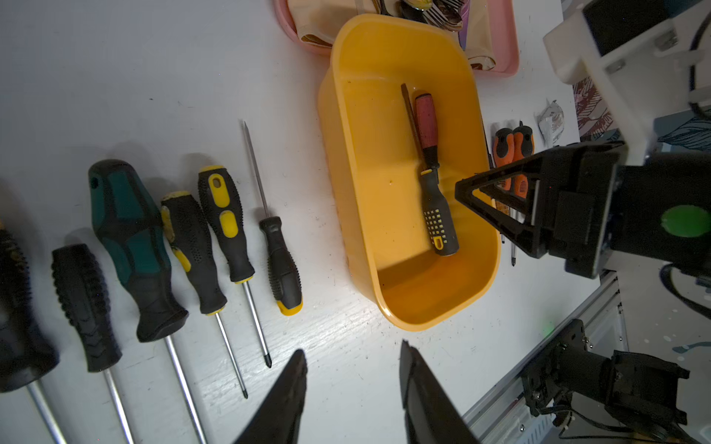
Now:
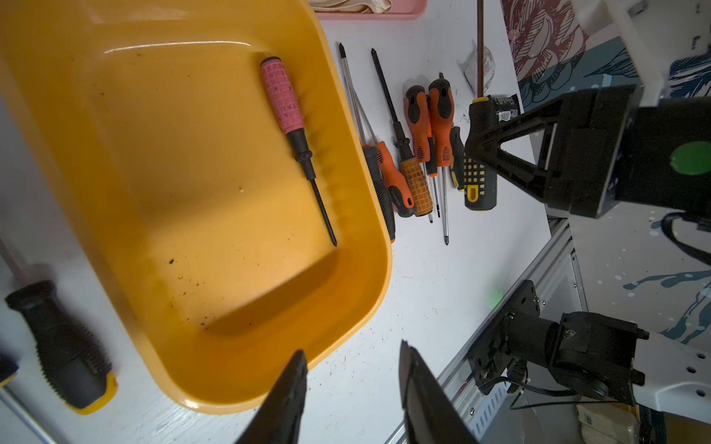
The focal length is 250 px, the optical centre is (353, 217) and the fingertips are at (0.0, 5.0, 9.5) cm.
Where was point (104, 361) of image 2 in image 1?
[299, 281]
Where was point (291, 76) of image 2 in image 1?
[435, 108]
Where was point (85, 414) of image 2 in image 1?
[286, 315]
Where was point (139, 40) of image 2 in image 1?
[351, 73]
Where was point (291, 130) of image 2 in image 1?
[428, 146]
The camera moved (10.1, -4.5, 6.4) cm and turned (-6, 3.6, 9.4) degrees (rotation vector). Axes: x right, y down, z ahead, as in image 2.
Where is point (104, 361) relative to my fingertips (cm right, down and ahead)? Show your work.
Same point in image 1: (299, 281)
Lens distortion: small
Corrected for the turn = (299, 281) rotated by (6, -3.6, -9.4) degrees = (293, 264)
Parallax in x = 293 − 104 = 189 px
Pixels from centre = 293 − 353 = -60 px
Depth = (focal length × move right − pixels from centre × move ahead) ÷ parallax = (250 × 10.1 − (-60) × 6.4) ÷ 189 = (2525 − (-384)) ÷ 189 = 2909 ÷ 189 = 15.4 cm
Right of the camera ≈ -15.5 cm
Down from the camera ≈ 8.4 cm
Offset = (right, down, depth) − fingertips = (-15.5, 8.4, 15.4) − (0.0, 5.0, 9.5) = (-15.5, 3.4, 5.9) cm
Between the fingers? no
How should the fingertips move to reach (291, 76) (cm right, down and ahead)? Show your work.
Same point in image 1: (435, 108)
Lens distortion: small
Corrected for the turn = (435, 108) rotated by (6, -3.6, -9.4) degrees = (400, 66)
Parallax in x = 400 − 291 = 109 px
Pixels from centre = 400 − 353 = 47 px
Depth = (focal length × move right − pixels from centre × move ahead) ÷ parallax = (250 × 10.1 − 47 × 6.4) ÷ 109 = (2525 − 300.8) ÷ 109 = 2224.2 ÷ 109 = 20.4 cm
Right of the camera ≈ -5.1 cm
Down from the camera ≈ -10.8 cm
Offset = (right, down, depth) − fingertips = (-5.1, -10.8, 20.4) − (0.0, 5.0, 9.5) = (-5.1, -15.8, 10.9) cm
Between the fingers? no
